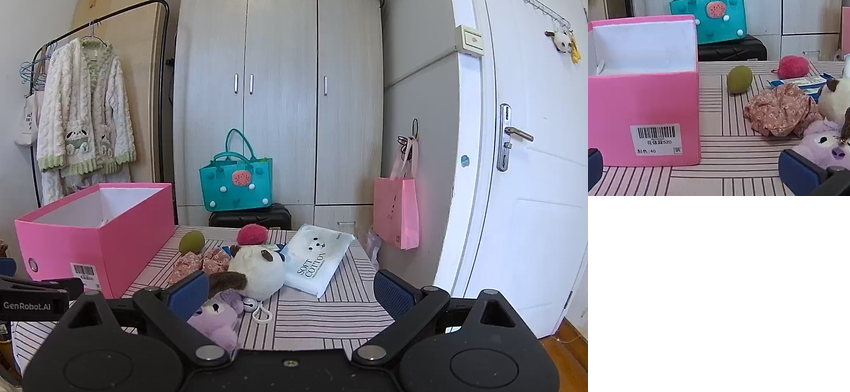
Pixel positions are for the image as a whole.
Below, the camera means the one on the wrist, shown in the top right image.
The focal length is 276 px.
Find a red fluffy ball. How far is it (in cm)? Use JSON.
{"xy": [793, 66], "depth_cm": 46.4}
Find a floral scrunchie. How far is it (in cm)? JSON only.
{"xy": [779, 111], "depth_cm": 32.4}
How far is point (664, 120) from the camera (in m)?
0.26
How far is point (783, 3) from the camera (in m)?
1.24
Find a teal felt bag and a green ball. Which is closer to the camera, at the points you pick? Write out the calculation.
Teal felt bag: pixel (709, 15), depth ≈ 106.1 cm
Green ball: pixel (739, 79), depth ≈ 43.4 cm
Compare the depths: 43.4 < 106.1
Answer: green ball
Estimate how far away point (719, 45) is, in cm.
112.5
